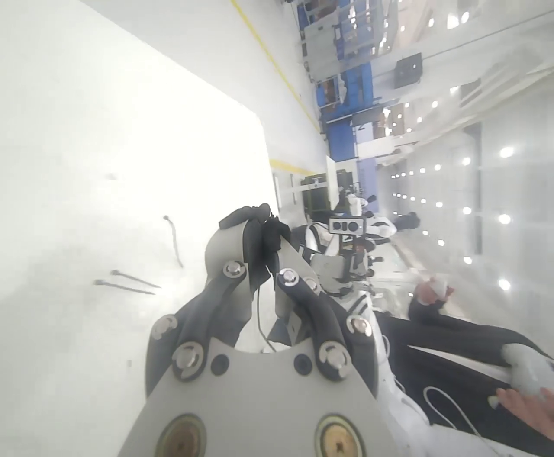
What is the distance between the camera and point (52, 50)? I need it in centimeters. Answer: 18.4cm.
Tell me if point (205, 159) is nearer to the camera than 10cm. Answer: No.
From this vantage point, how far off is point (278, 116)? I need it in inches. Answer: 110.0in.
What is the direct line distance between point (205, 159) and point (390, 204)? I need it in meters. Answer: 6.757m.
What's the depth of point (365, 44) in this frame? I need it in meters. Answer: 3.845m.
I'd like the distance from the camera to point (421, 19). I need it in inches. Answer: 150.1in.
